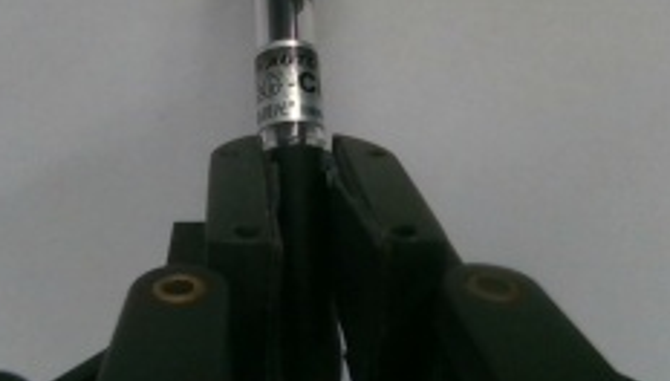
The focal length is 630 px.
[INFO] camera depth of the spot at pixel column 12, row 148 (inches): 4.9
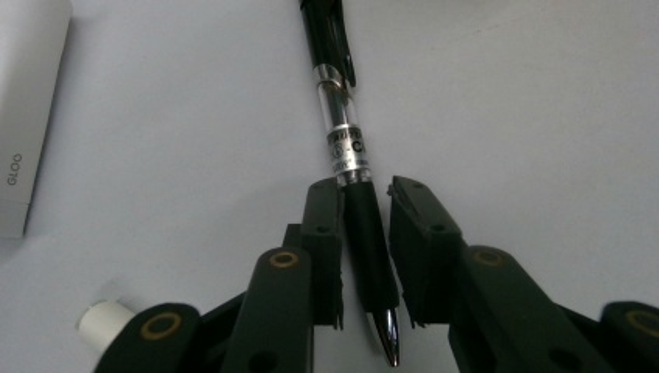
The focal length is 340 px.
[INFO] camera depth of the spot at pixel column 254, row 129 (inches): 4.7
